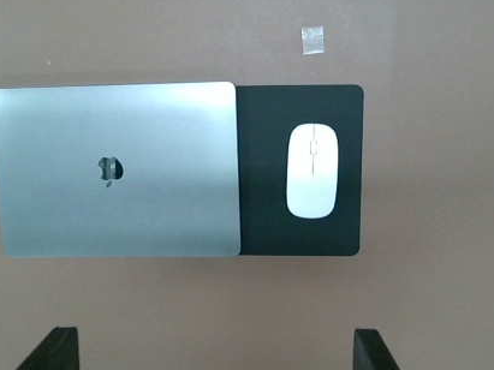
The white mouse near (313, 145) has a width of 58 millimetres.
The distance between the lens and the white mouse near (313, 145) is 550 millimetres.
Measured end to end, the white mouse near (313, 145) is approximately 113 millimetres.
